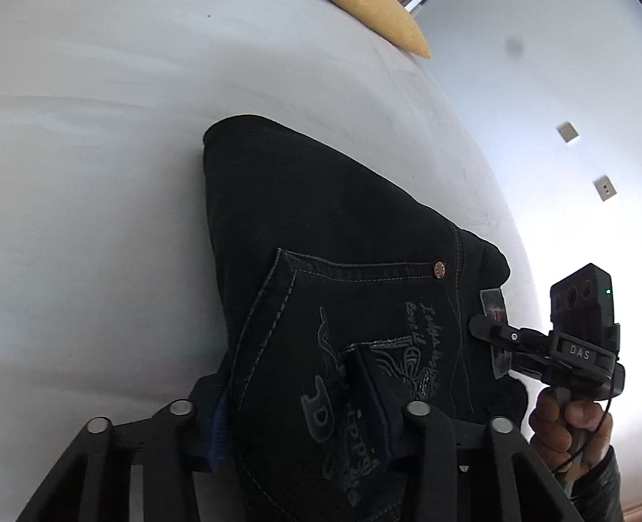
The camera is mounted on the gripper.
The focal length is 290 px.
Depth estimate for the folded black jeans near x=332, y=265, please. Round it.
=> 5 in
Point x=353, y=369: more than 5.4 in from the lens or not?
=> no
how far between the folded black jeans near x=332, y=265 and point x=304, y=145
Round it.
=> 3 in
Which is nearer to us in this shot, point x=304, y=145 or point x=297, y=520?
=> point x=297, y=520
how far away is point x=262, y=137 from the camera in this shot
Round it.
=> 6 in
